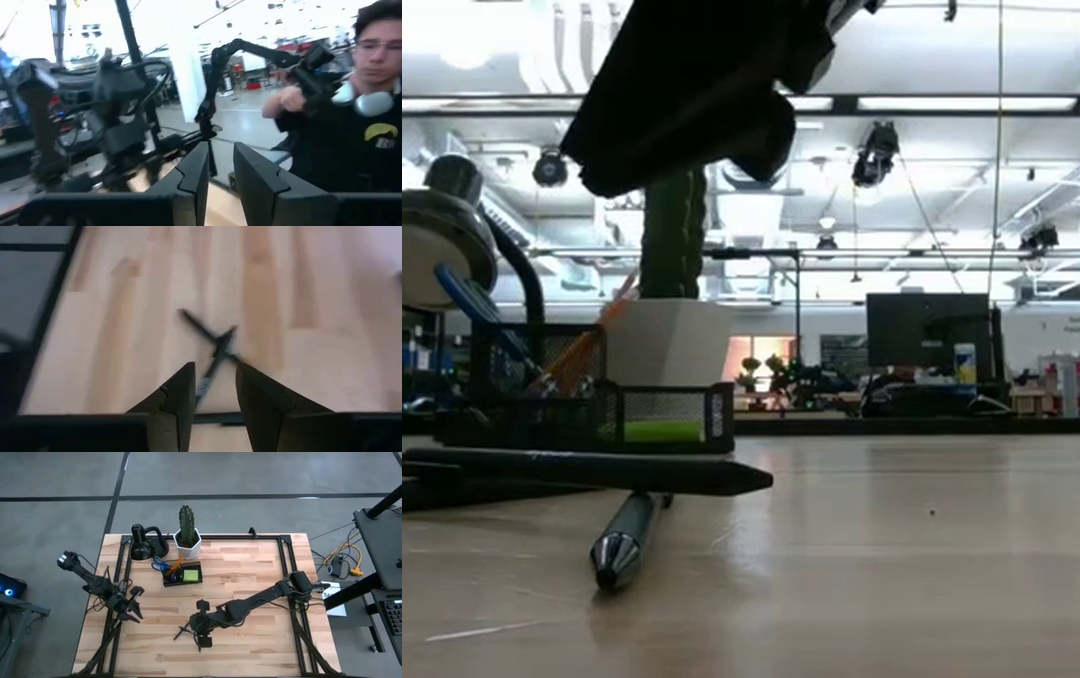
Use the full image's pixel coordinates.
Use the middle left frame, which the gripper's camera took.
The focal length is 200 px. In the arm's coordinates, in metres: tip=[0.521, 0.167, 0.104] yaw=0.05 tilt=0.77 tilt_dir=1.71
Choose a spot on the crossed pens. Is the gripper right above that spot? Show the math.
Crossed pens: at (220, 345)
Going straight down, the gripper lands at: (219, 397)
Error right in the picture ~ 0.003 m
Error up in the picture ~ 0.051 m
Picture right, in the arm's axes = (cos(yaw), sin(yaw)) = (cos(0.05), sin(0.05)) = (0.999, 0.050)
Picture up, in the arm's axes = (-sin(yaw), cos(yaw)) = (-0.050, 0.999)
Move = error right * picture right + error up * picture up = 0.003 * (0.999, 0.050) + 0.051 * (-0.050, 0.999) = (0.000, 0.051) m
Target = tip + move = (0.521, 0.167) + (0.000, 0.051) = (0.521, 0.218) m
Distance to move = sqrt(0.000**2 + 0.051**2) = 0.051 m
Lined up (within 0.02 m)? 0.051 >= 0.02, so no
